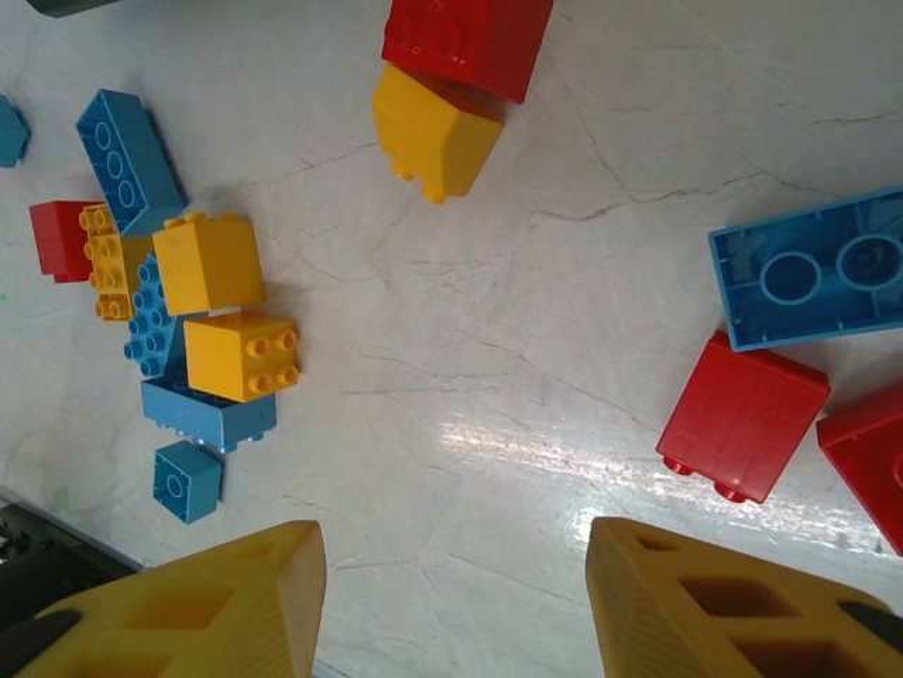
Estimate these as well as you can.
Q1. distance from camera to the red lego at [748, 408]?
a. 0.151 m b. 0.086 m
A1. a

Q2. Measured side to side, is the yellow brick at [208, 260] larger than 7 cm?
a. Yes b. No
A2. b

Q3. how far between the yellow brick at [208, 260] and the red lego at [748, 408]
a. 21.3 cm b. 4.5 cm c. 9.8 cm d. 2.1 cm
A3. a

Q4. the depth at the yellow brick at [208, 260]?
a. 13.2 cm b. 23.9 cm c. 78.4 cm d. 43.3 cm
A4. b

